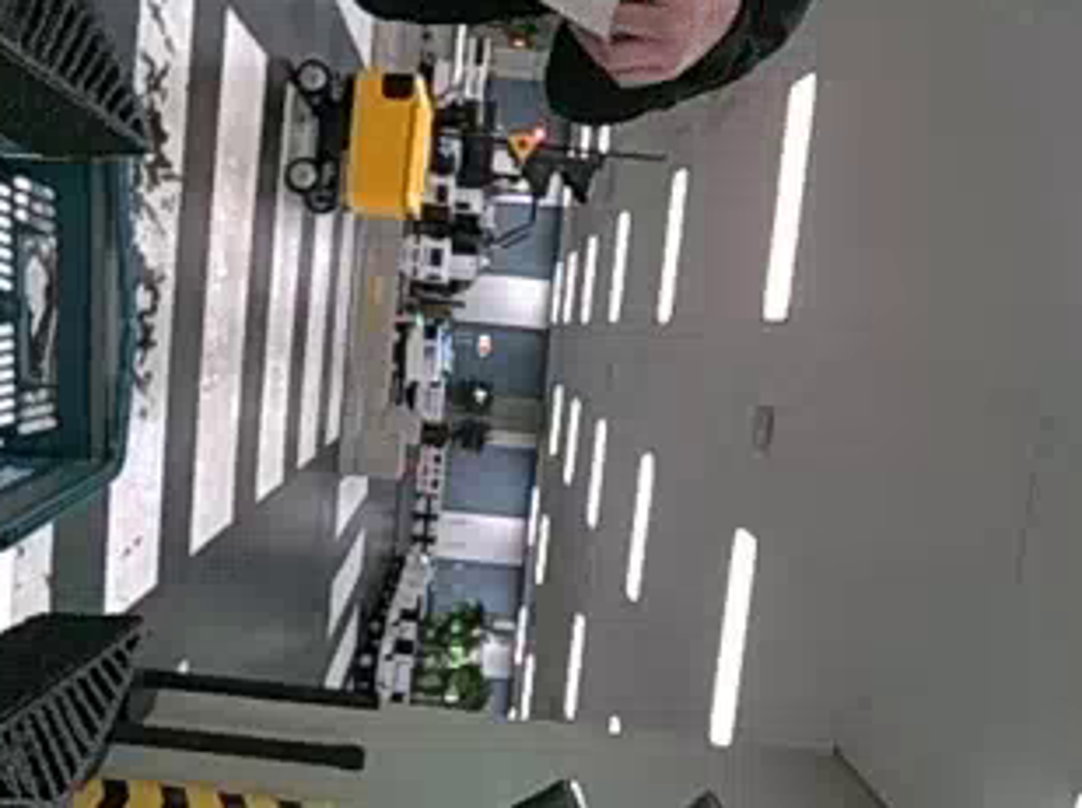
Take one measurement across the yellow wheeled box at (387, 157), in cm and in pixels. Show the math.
Real size ≈ 73.3 cm
Opposite edges: (383, 214), (395, 75)
Size in pixels = √((395 − 383)² + (214 − 75)²) = 140 px
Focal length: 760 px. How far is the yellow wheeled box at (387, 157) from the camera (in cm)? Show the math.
Distance = focal length × real size / size in pixels = 760 × 73.3 / 140 = 397.9 cm
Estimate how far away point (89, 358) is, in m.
0.449
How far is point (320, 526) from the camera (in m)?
6.009
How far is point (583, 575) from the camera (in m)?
8.765
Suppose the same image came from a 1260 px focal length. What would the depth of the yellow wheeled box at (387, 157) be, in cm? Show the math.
Distance = focal length × real size / size in pixels = 1260 × 73.3 / 140 = 659.7 cm
